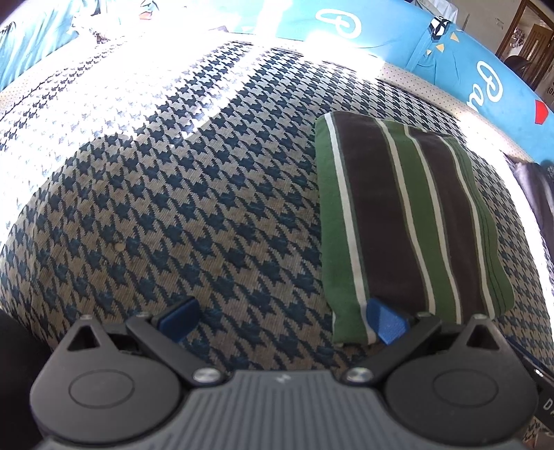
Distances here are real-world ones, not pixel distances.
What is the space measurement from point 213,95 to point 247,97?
4.1 centimetres

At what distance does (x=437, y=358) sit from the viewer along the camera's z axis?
0.058 metres

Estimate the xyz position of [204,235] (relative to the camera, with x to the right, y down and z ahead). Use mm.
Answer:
(-56, -3, 179)

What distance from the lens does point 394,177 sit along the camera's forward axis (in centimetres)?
18.7

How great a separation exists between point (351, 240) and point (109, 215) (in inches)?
7.18

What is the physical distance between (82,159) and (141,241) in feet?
0.404

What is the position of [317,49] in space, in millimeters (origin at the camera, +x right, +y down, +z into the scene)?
(61, -334, 360)

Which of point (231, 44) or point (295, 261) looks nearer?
point (295, 261)

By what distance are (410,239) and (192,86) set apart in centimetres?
30.0

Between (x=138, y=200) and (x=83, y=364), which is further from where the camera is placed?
(x=138, y=200)

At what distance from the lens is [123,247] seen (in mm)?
159

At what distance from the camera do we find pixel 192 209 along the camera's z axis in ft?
0.616

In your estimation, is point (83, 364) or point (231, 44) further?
point (231, 44)

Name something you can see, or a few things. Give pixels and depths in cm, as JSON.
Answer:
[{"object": "houndstooth bed cover", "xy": [193, 214], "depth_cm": 18.6}]

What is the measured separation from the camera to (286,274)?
17.6 centimetres

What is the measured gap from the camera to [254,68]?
0.311 m

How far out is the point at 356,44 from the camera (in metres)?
0.346

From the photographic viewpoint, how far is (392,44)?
0.334 meters
